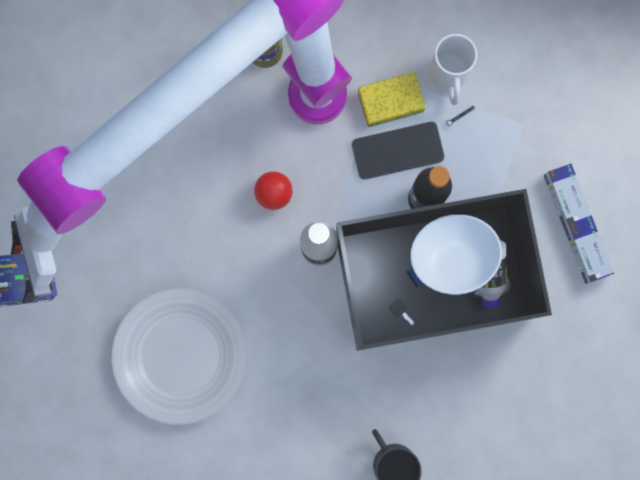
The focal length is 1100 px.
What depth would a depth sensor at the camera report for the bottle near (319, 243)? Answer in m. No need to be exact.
1.6
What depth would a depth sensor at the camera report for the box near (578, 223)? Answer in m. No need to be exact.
1.8
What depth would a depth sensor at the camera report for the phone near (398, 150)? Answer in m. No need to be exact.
1.9
